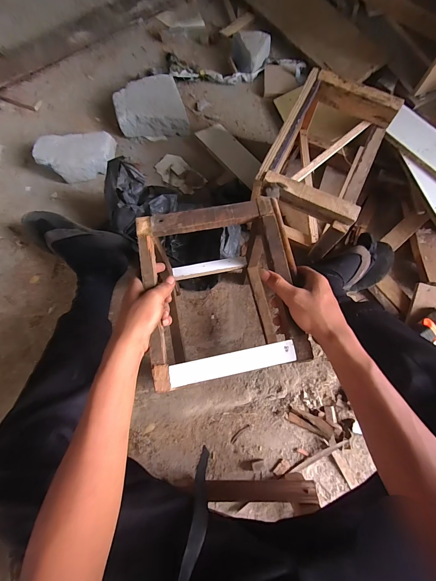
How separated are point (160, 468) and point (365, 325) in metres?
0.566

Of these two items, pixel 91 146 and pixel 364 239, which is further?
pixel 91 146

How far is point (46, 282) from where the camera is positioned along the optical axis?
750 millimetres

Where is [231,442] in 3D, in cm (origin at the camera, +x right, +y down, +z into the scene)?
(3.2, 36.8, 68.1)

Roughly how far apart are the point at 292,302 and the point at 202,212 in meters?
0.197

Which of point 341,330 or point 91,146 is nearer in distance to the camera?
point 341,330

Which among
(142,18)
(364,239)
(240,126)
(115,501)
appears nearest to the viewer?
(115,501)

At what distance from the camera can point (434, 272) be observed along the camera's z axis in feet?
2.315

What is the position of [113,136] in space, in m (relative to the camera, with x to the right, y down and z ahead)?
(-0.324, -0.479, 0.875)

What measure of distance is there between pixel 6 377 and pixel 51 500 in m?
0.548

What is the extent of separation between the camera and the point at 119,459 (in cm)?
31.8

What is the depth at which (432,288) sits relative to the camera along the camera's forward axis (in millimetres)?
698

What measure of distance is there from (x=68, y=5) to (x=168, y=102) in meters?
0.661

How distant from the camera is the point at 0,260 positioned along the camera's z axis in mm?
772

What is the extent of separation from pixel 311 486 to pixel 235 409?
0.221 metres

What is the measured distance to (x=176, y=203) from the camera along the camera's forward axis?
0.722 meters

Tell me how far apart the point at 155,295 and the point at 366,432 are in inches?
12.23

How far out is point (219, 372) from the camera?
0.375 meters

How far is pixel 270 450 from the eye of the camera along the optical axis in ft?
2.232

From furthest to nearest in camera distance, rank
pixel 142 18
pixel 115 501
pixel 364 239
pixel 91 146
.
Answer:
pixel 142 18
pixel 91 146
pixel 364 239
pixel 115 501

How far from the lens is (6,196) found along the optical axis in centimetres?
83.4

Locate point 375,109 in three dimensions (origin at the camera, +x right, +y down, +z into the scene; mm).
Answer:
(348, -400, 621)
